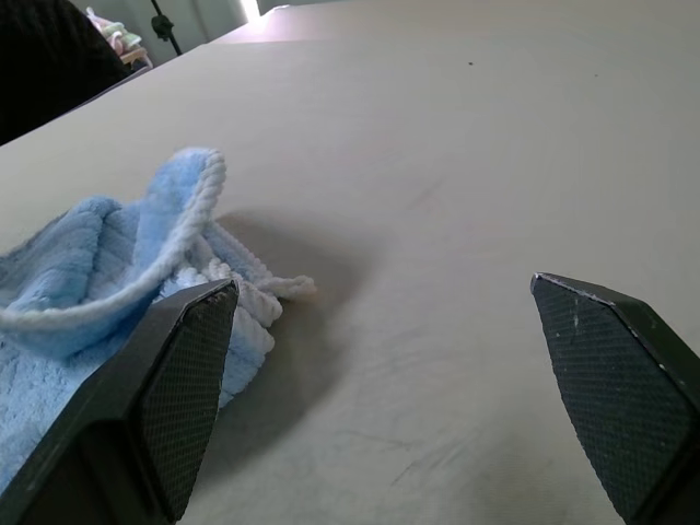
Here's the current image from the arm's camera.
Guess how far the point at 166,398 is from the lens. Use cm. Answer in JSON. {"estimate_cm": 6.5}
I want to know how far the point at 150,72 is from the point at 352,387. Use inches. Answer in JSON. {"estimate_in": 31.6}
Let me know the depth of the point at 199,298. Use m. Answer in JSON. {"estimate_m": 0.084}
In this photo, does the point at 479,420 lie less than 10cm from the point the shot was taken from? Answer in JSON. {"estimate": false}
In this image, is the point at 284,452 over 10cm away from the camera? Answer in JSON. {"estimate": true}
